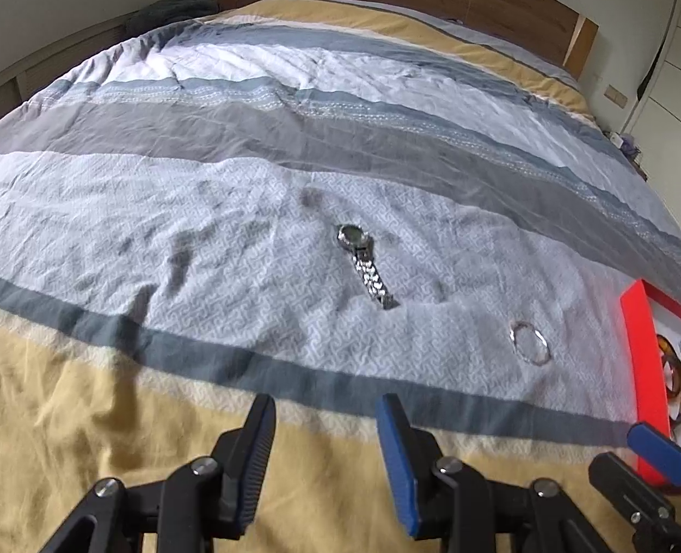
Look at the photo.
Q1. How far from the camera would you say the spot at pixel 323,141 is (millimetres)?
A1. 335 millimetres

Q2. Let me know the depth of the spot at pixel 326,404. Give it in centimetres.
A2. 16.5 centimetres

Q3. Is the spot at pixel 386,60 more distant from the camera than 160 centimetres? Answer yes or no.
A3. no

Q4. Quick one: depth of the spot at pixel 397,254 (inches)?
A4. 9.5 inches

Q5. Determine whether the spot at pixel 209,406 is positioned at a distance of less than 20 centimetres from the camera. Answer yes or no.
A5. yes

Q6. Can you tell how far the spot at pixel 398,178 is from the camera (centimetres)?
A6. 30.2 centimetres

